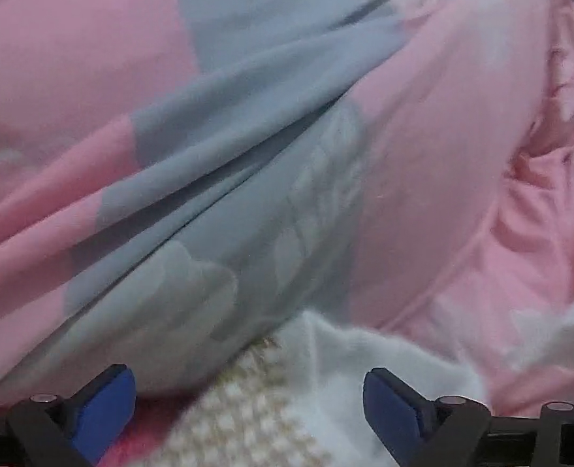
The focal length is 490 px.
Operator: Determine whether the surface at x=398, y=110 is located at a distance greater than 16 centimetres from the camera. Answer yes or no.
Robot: Yes.
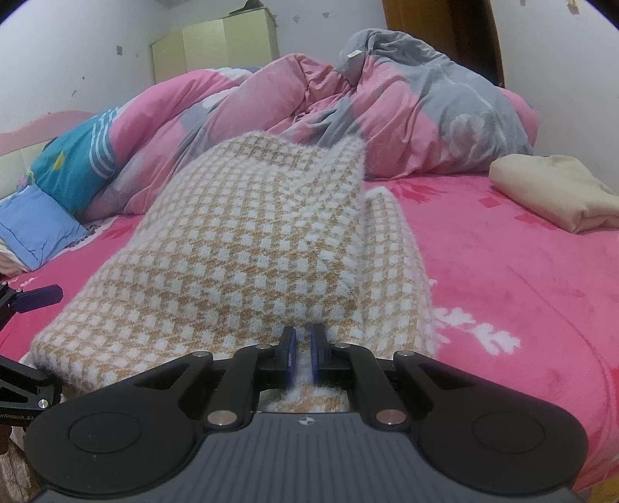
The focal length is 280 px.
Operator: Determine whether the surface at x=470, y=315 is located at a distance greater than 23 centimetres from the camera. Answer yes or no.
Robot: No.
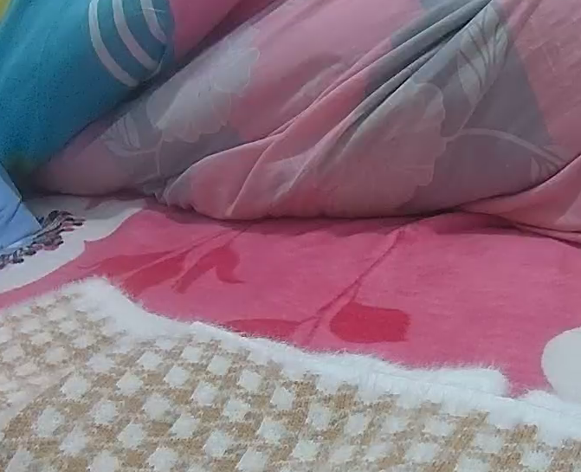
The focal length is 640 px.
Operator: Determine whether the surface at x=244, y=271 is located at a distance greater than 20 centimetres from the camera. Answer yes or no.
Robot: Yes.
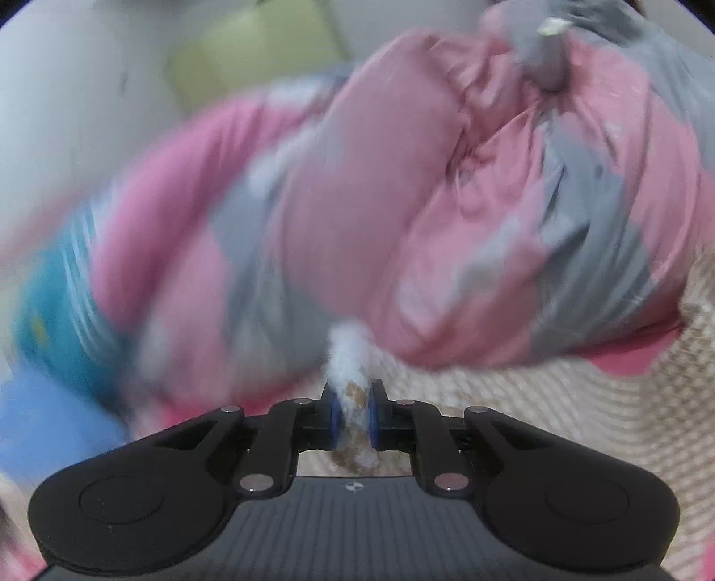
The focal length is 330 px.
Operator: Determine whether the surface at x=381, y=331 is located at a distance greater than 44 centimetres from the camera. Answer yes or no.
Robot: No.
